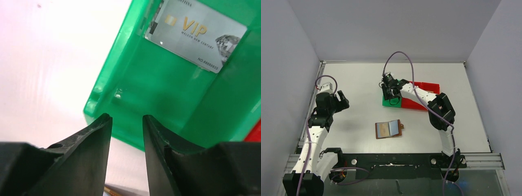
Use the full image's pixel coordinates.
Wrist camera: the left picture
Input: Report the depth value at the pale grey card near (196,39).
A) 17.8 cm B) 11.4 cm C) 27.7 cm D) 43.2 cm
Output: A)
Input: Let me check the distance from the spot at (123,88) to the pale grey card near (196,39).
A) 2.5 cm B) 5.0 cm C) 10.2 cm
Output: C)
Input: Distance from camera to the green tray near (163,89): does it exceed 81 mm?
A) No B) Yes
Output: B)
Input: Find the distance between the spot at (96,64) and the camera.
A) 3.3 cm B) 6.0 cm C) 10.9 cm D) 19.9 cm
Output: D)
